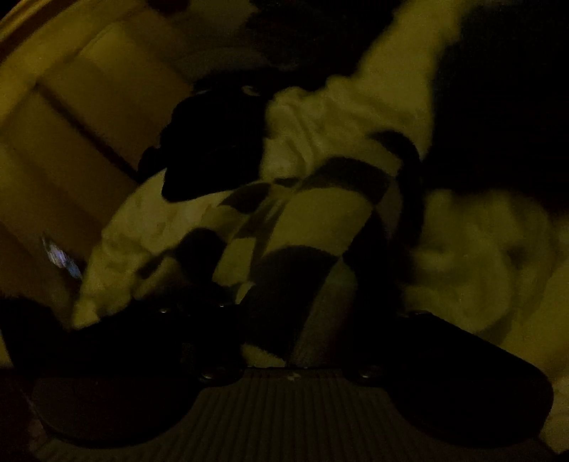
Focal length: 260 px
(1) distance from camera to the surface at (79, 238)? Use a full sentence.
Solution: From the lens, the surface at (79, 238) is about 45.3 inches away.
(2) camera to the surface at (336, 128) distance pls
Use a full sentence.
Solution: Seen from the camera, the surface at (336, 128) lies at a depth of 15.4 inches.
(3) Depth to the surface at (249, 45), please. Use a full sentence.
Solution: From where the picture was taken, the surface at (249, 45) is about 21.7 inches away.
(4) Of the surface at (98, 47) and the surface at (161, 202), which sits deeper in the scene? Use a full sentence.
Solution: Of the surface at (98, 47) and the surface at (161, 202), the more remote from the camera is the surface at (98, 47).
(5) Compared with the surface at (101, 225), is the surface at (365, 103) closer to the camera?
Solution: yep
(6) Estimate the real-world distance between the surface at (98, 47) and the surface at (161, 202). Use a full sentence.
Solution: The distance separating the surface at (98, 47) and the surface at (161, 202) is roughly 69.5 inches.
